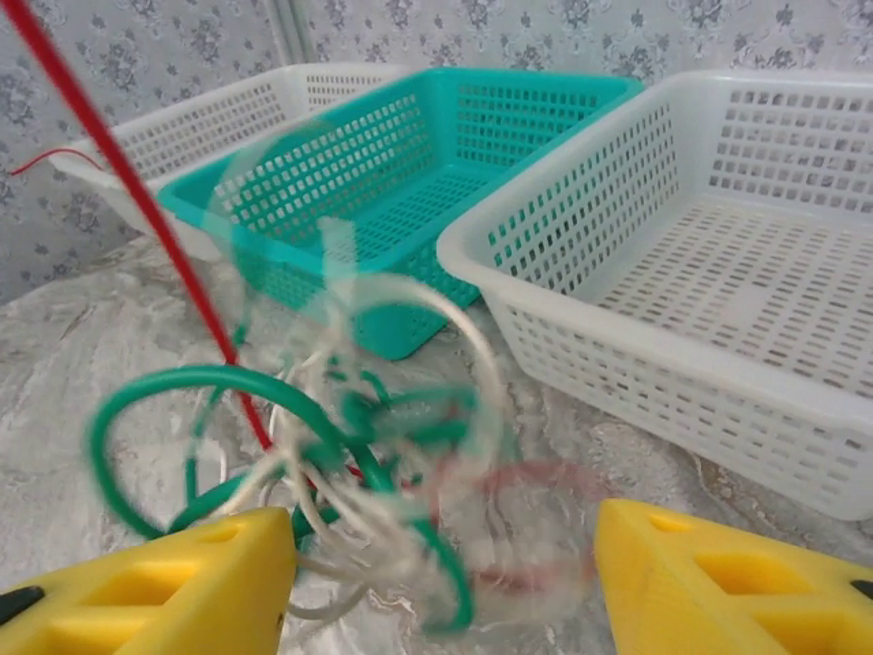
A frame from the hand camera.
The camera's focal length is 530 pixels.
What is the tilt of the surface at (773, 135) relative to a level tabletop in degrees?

77 degrees

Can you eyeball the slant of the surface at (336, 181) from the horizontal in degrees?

79 degrees

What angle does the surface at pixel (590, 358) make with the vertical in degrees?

15 degrees

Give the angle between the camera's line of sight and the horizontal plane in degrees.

39 degrees

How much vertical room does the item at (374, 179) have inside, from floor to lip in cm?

10.1 centimeters

